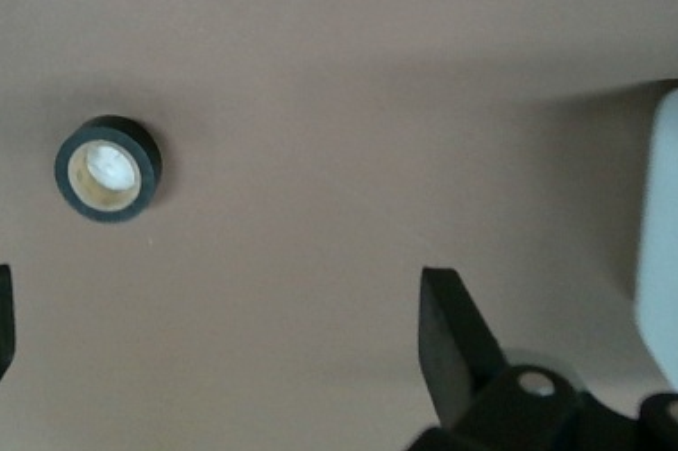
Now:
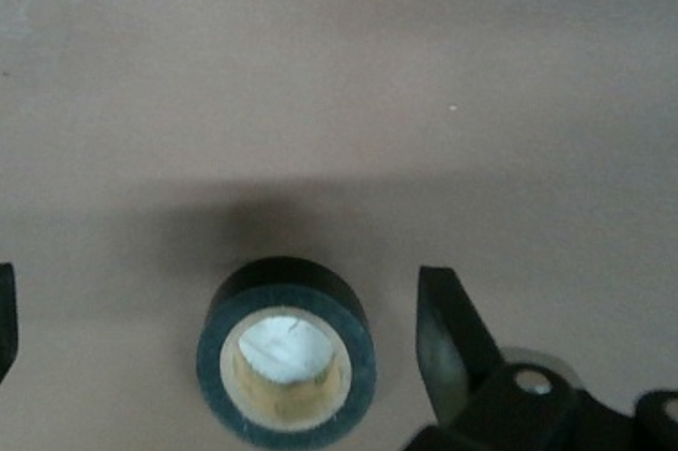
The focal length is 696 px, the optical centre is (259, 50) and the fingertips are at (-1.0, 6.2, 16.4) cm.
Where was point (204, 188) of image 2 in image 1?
[71, 74]
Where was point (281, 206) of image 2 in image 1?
[113, 86]
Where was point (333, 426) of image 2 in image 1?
[132, 209]
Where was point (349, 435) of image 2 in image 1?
[141, 214]
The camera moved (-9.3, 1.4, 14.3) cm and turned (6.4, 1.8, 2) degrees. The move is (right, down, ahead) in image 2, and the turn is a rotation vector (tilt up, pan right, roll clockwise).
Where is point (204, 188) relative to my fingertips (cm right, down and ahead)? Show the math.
Same point in image 1: (71, 74)
Lens distortion: small
With the camera's turn undone = (71, 74) rotated by (-6.4, -1.8, -2) degrees = (47, 160)
Parallax in x = 47 - 204 = -157 px
Pixels from centre = 47 - 259 = -212 px
Depth = (focal length * move right - pixels from centre * move ahead) / parallax = (696 * (-9.3) - (-212) * 14.3) / (-157) = (-6472.8 - (-3031.6)) / (-157) = -3441.2 / (-157) = 21.9 cm
Right of the camera = (x - centre x) * depth / focal length = (204 - 259) * 21.9 / 696 = -1.7 cm
Down from the camera = (y - centre y) * depth / focal length = (188 - 50) * 21.9 / 696 = 4.3 cm
From the fingertips = (right, down, depth) - fingertips = (-1.7, 4.3, 21.9) - (-1.0, 6.2, 16.4) = (-0.7, -1.9, 5.5) cm
Between the fingers? no
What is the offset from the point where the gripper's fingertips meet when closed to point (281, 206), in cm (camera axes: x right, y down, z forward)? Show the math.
Same point in image 1: (113, 86)
Lens distortion: small
With the camera's turn undone = (113, 86) rotated by (-6.4, -1.8, -2) degrees = (91, 171)
Parallax in x = 91 - 281 = -190 px
Pixels from centre = 91 - 259 = -168 px
Depth = (focal length * move right - pixels from centre * move ahead) / parallax = (696 * (-9.3) - (-168) * 14.3) / (-190) = (-6472.8 - (-2402.4)) / (-190) = -4070.4 / (-190) = 21.4 cm
Right of the camera = (x - centre x) * depth / focal length = (281 - 259) * 21.4 / 696 = 0.7 cm
Down from the camera = (y - centre y) * depth / focal length = (206 - 50) * 21.4 / 696 = 4.8 cm
From the fingertips = (right, down, depth) - fingertips = (0.7, 4.8, 21.4) - (-1.0, 6.2, 16.4) = (1.7, -1.4, 5.0) cm
Between the fingers? no
